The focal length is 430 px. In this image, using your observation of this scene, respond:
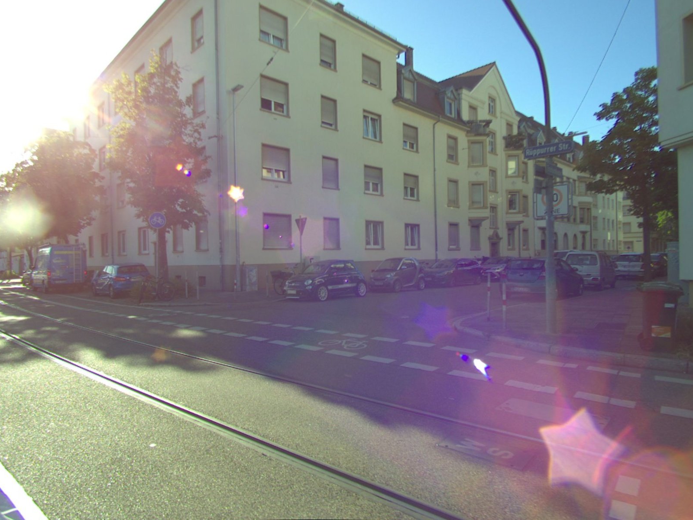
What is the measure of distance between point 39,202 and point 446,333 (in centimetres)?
2600

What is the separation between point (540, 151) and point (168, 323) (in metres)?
8.77

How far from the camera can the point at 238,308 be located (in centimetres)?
1359

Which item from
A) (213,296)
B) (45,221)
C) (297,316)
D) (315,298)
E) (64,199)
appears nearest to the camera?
(297,316)

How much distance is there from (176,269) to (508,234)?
29147 mm

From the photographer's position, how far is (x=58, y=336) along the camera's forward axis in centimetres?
894

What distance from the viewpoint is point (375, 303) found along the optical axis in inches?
580

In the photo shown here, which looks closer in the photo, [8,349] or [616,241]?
[8,349]

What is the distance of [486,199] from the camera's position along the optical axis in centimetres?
3425

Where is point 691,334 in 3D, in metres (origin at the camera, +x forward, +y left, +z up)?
(6.56, -4.94, -1.04)

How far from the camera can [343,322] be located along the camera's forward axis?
10094 mm

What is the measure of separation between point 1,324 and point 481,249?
31966mm

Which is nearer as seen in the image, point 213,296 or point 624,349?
point 624,349

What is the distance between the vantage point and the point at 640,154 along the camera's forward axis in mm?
16719

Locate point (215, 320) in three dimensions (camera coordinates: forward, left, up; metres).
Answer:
(10.72, 3.32, -1.49)

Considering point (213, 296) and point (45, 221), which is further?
point (45, 221)

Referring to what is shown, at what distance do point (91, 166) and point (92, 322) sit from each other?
1987 cm

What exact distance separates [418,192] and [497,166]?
12638mm

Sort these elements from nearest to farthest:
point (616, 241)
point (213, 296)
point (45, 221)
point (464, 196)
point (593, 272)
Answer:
point (213, 296) → point (593, 272) → point (45, 221) → point (464, 196) → point (616, 241)

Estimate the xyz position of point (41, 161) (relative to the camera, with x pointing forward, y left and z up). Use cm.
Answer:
(2819, 2082, 654)

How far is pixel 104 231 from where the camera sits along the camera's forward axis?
30.8m

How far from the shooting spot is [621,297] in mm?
14743

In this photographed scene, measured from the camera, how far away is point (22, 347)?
25.2ft
